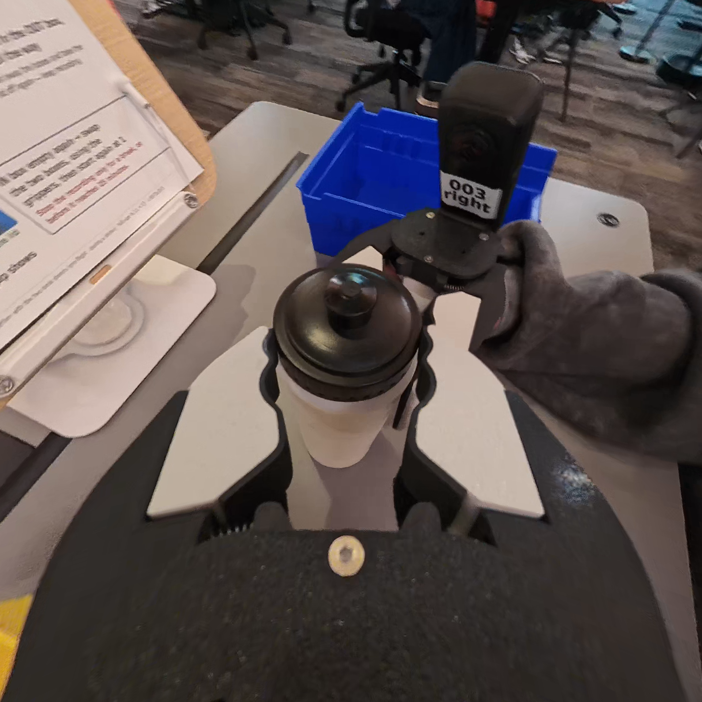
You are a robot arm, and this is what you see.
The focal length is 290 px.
What depth would a depth sensor at the camera report for the lid at (x=315, y=334) in millimetres? Number only. 118
Tell me the distance from the viewpoint to point (x=89, y=292). Use millimetres. Number only. 206
I'd like the distance from the camera to the blue bin at (x=380, y=182). Use millimetres. Number only. 493
Tell me the distance between the blue bin at (x=380, y=182) and point (x=175, y=271). Use millimetres. Number only. 347
Tell me which of point (x=696, y=336) and point (x=688, y=237) sits nearer to the lens. point (x=696, y=336)
At what distance from the camera does point (x=175, y=271) appear in millimetres? Number only. 386
Point (x=606, y=65) is it farther from camera than point (x=151, y=367)? yes
Distance of point (x=332, y=244) from the lens in millimetres? Number only. 393
